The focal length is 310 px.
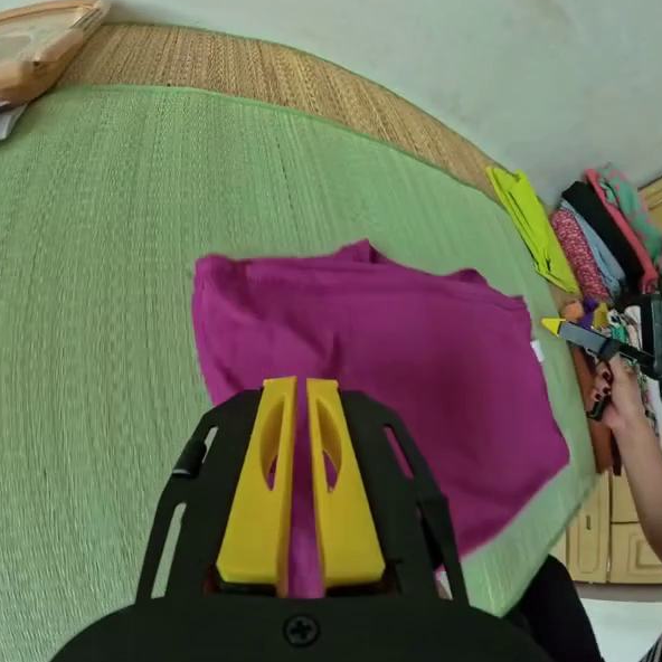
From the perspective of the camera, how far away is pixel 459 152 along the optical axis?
793 millimetres

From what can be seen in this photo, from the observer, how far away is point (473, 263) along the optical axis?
0.563 metres

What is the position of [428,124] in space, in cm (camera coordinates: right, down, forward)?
(27.2, -57.5, 76.6)

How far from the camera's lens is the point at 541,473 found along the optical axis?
1.404ft

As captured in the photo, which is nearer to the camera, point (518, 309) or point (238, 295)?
point (238, 295)

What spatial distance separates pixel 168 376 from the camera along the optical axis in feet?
0.742

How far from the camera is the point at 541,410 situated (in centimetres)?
48.4

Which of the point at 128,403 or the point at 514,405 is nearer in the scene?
the point at 128,403

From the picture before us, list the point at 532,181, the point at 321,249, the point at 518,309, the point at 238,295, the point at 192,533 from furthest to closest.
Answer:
the point at 532,181 > the point at 518,309 > the point at 321,249 > the point at 238,295 > the point at 192,533

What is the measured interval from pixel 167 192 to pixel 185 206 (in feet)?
0.086

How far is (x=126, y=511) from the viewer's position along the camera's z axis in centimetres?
17.0

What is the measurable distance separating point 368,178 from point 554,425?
54.2cm

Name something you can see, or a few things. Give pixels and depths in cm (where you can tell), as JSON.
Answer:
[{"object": "purple short sleeve", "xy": [387, 372], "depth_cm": 32.9}, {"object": "green mat", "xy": [18, 350]}]

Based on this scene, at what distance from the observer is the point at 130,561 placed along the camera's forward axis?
0.507 ft

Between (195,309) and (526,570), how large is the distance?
22.88 inches

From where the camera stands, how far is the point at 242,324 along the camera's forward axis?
25.6 cm

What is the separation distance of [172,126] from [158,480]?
15.65 inches

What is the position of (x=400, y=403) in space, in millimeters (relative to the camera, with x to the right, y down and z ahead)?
(75, 74, 323)
